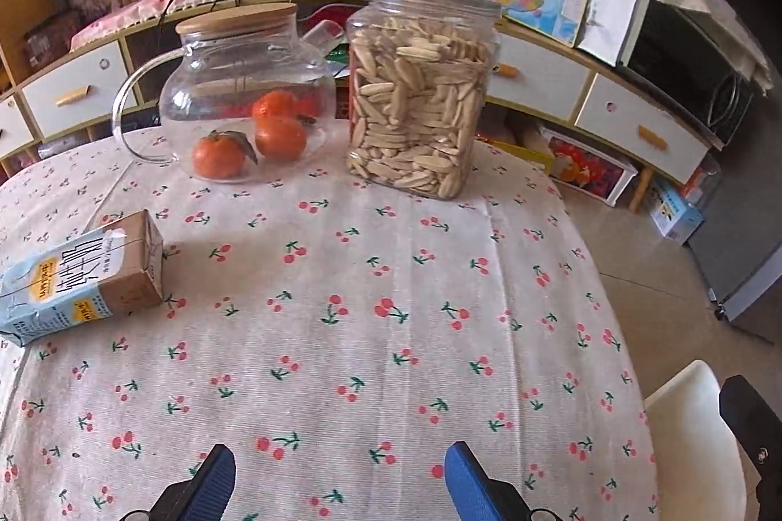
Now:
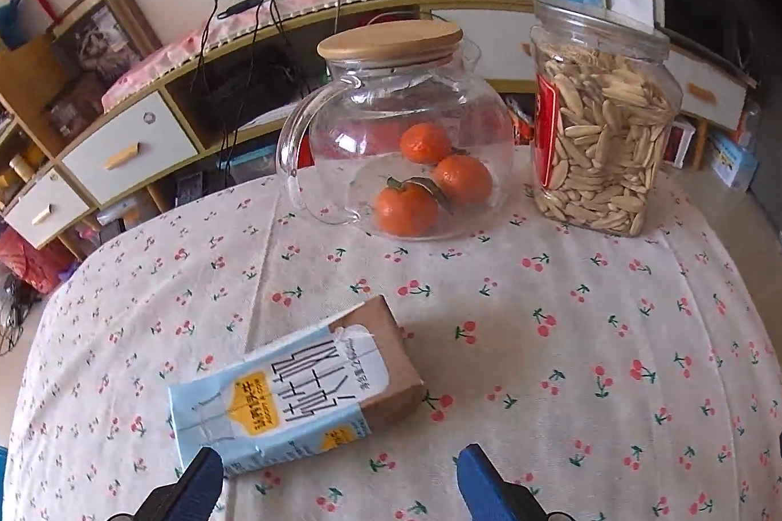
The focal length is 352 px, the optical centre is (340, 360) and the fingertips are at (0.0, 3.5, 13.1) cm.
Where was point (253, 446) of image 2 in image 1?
[33, 310]
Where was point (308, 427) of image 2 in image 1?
[65, 297]
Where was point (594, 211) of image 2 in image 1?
[397, 170]
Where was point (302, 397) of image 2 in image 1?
[70, 276]
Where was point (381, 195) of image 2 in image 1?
[198, 143]
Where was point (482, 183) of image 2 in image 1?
[293, 141]
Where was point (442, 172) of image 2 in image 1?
[258, 129]
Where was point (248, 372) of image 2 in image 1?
[48, 257]
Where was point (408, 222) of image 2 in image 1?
[213, 165]
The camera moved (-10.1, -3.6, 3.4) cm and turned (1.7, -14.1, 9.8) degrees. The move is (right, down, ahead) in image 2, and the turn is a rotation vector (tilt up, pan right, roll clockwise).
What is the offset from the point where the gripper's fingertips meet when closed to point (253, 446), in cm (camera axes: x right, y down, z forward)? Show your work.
Same point in image 1: (33, 310)
Lens distortion: too large to triangulate
Depth by eye ~ 15.1 cm
Right of the camera ~ -3.9 cm
Down from the camera ~ 3.9 cm
From the fingertips = (right, down, depth) - fingertips = (-3.9, 3.9, 15.1) - (0.0, 3.5, 13.1) = (-3.9, 0.4, 2.0) cm
Between the fingers? no
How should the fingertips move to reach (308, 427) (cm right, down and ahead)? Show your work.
Same point in image 1: (65, 297)
Lens distortion: too large to triangulate
Depth by eye ~ 14.9 cm
Right of the camera = (x - centre x) * depth / focal length = (308 - 340) * 14.9 / 352 = -1.4 cm
Down from the camera = (y - centre y) * depth / focal length = (427 - 360) * 14.9 / 352 = 2.8 cm
From the fingertips = (right, down, depth) - fingertips = (-1.4, 2.8, 14.9) - (0.0, 3.5, 13.1) = (-1.4, -0.7, 1.8) cm
Between the fingers? no
